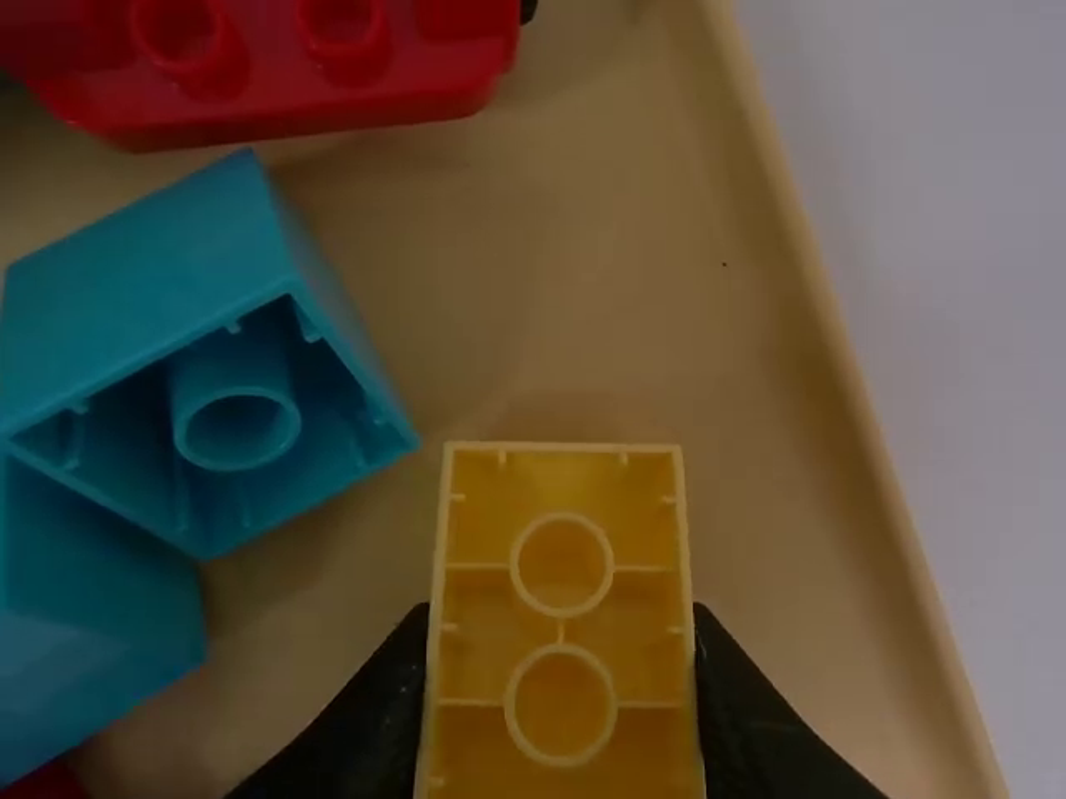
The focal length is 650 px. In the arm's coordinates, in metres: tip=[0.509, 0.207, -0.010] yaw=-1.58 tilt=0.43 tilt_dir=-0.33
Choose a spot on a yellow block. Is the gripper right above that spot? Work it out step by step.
Yellow block: at (560, 620)
Going straight down, the gripper lands at: (550, 641)
Gap right in the picture ≈ 0.000 m
Gap up in the picture ≈ 0.009 m
Picture right, in the arm's axes = (cos(yaw), sin(yaw)) = (cos(-1.58), sin(-1.58)) = (-0.009, -1.000)
Picture up, in the arm's axes = (-sin(yaw), cos(yaw)) = (1.000, -0.009)
Move = gap right * picture right + gap up * picture up = 0.000 * (-0.009, -1.000) + 0.009 * (1.000, -0.009) = (0.009, 0.000) m
New position = tip + move = (0.509, 0.207) + (0.009, 0.000) = (0.518, 0.207) m
Length of the move = sqrt(0.009^2 + 0.000^2) = 0.009 m
Lined up (within 0.02 m)? 0.009 < 0.02, so yes
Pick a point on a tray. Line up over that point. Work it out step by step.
Tray: at (833, 352)
Going straight down, the gripper lands at: (550, 641)
Gap right in the picture ≈ 0.046 m
Gap up in the picture ≈ 0.041 m
Picture right, in the arm's axes = (cos(yaw), sin(yaw)) = (cos(-1.58), sin(-1.58)) = (-0.009, -1.000)
Picture up, in the arm's axes = (-sin(yaw), cos(yaw)) = (1.000, -0.009)
Move = gap right * picture right + gap up * picture up = 0.046 * (-0.009, -1.000) + 0.041 * (1.000, -0.009) = (0.041, -0.046) m
New position = tip + move = (0.509, 0.207) + (0.041, -0.046) = (0.550, 0.161) m
Length of the move = sqrt(0.041^2 + (-0.046)^2) = 0.062 m
Lined up before the move (within 0.02 m)? 0.062 >= 0.02, so no
